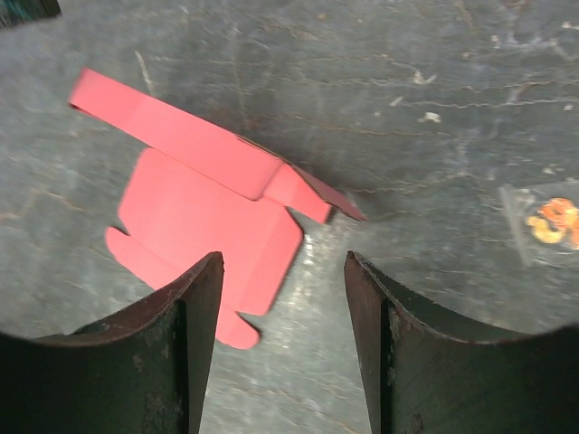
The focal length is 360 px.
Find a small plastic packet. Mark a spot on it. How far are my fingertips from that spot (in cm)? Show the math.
Where the fingertips would meet: pixel (282, 260), depth: about 14.9 cm
Small plastic packet: pixel (541, 212), depth: about 17.3 cm
Ahead = object depth - fingertip depth = 17.3 - 14.9 = 2.4 cm
Right of the fingertips: about 12.8 cm
Down from the fingertips: about -2.1 cm
Straight-line distance = sqrt(ahead^2 + right^2 + down^2) = sqrt(2.4^2 + 12.8^2 + (-2.1)^2) = 13.2 cm
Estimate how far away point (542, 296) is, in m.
0.172
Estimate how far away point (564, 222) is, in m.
0.166
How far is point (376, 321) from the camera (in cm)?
9.9
